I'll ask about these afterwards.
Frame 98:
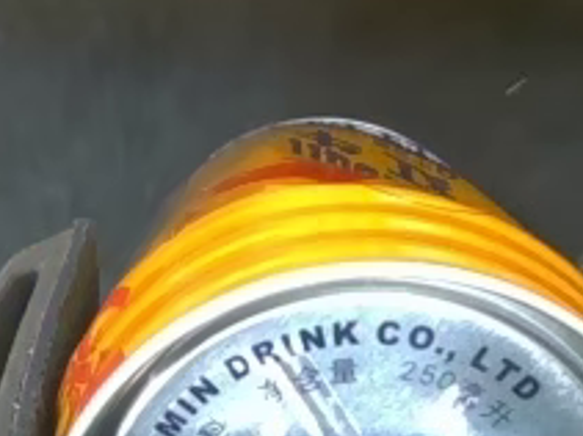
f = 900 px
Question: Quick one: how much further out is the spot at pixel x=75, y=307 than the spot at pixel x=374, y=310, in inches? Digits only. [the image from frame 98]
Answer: 1.3

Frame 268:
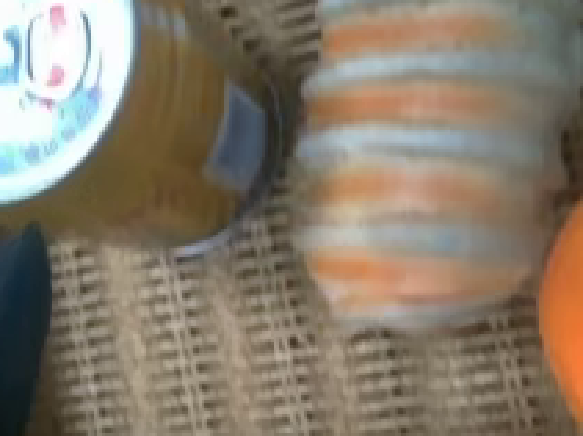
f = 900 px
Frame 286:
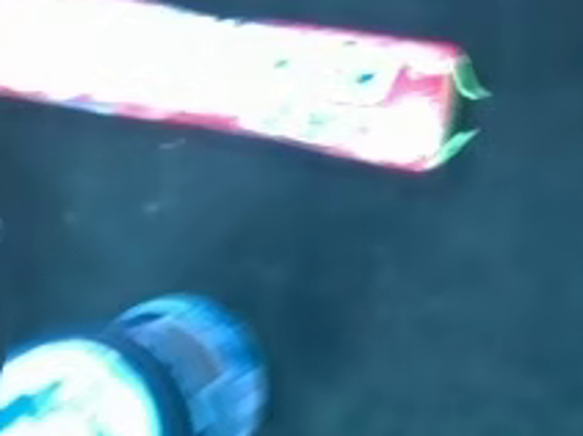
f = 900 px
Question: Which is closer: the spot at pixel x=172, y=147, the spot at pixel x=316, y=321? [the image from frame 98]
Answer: spot at pixel x=316, y=321

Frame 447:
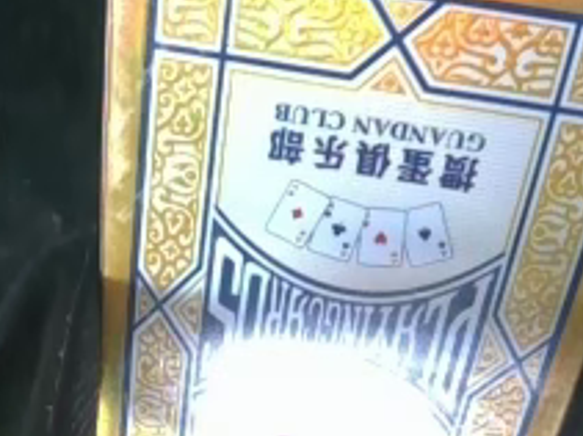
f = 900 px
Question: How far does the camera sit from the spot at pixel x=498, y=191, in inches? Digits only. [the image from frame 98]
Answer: 8.0

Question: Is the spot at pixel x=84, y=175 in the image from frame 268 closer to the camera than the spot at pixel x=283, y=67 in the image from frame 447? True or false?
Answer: false

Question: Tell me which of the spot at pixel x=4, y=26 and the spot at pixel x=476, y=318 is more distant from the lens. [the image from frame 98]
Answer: spot at pixel x=4, y=26

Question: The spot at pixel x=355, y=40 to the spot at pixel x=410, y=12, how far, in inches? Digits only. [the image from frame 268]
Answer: 0.6

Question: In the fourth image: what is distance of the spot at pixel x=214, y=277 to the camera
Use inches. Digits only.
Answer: 4.5

